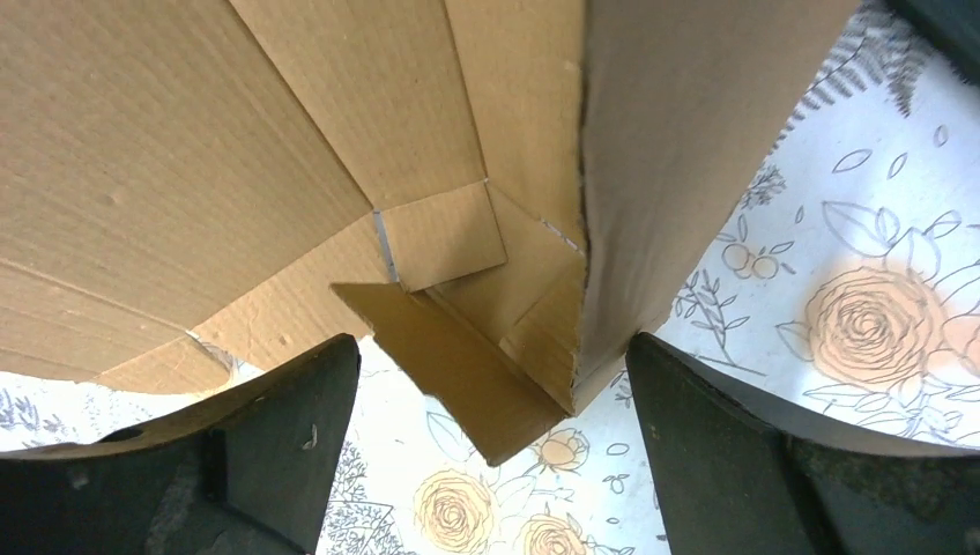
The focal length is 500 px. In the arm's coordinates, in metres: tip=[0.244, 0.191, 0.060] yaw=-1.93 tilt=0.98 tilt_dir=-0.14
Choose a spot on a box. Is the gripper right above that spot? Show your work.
Box: at (304, 170)
Spot straight below the gripper: (520, 340)
Gap right in the picture ≈ -0.057 m
Gap up in the picture ≈ 0.055 m
Picture right, in the arm's axes = (cos(yaw), sin(yaw)) = (cos(-1.93), sin(-1.93)) = (-0.352, -0.936)
Picture up, in the arm's axes = (-sin(yaw), cos(yaw)) = (0.936, -0.352)
Move = gap right × picture right + gap up × picture up = -0.057 × (-0.352, -0.936) + 0.055 × (0.936, -0.352) = (0.072, 0.034) m
New position = tip + move = (0.244, 0.191) + (0.072, 0.034) = (0.316, 0.225) m
Distance to move = √(0.072² + 0.034²) = 0.080 m
Lined up (within 0.02 m)? 0.080 ≥ 0.02, so no
